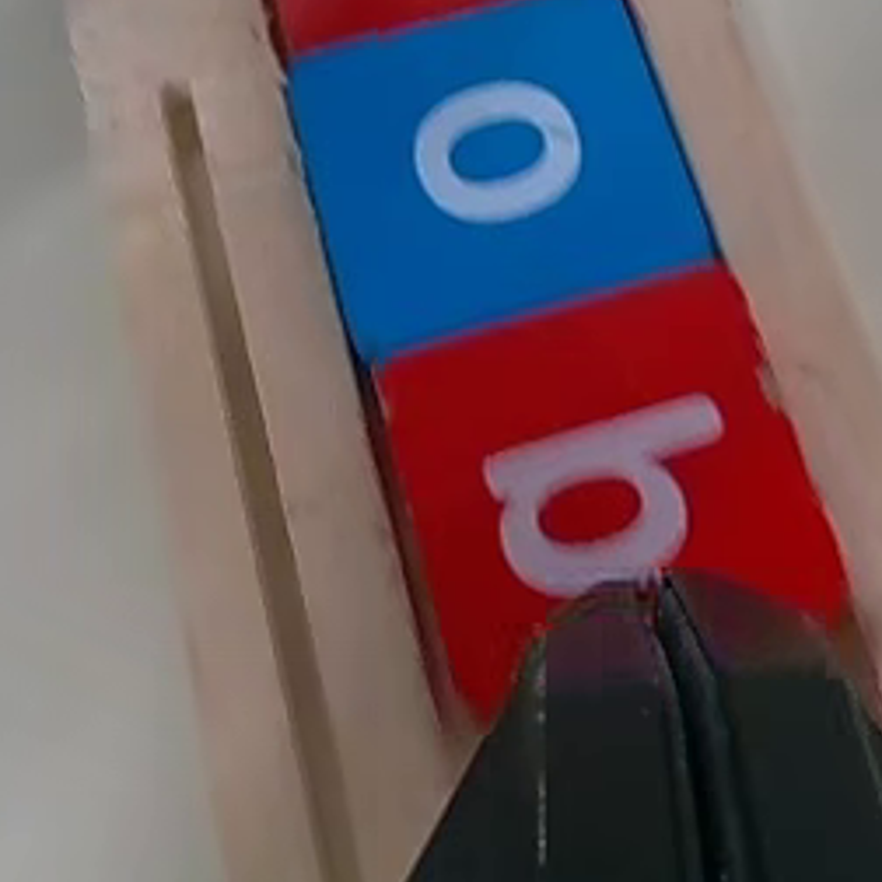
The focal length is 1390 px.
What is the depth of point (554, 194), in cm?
11.7
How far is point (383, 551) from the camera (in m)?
0.115
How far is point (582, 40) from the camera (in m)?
0.123
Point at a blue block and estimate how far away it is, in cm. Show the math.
Pixel: (498, 169)
Edges: (319, 214), (664, 110)
Size in pixels = √((664 - 319)² + (214 - 110)²) = 360 px
Real size ≈ 3.1 cm
Distance = focal length · real size / size in pixels = 1390 · 3.1 / 360 = 12.0 cm
